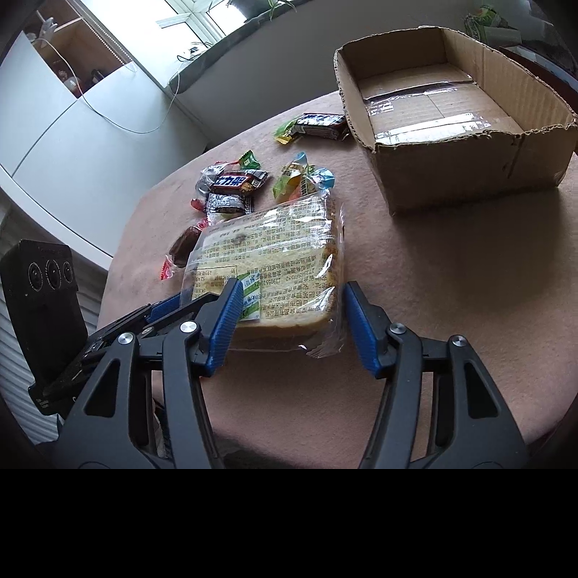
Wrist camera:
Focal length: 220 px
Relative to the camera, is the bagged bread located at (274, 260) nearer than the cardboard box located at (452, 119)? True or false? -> true
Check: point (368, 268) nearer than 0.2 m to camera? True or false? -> true
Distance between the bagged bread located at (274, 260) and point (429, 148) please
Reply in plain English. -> Somewhere around 0.098 m.
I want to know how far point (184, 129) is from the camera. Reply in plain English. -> Approximately 0.743 m.
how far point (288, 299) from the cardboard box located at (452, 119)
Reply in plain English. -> I'd say 0.212 m.
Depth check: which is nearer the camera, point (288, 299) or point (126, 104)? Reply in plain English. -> Point (288, 299) is nearer the lens.
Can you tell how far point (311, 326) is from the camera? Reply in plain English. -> Its depth is about 0.095 m.
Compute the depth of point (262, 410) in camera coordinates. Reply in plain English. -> Somewhere near 0.110 m.
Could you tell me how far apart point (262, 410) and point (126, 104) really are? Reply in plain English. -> approx 0.852 m
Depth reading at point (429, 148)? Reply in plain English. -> Maybe 0.083 m.
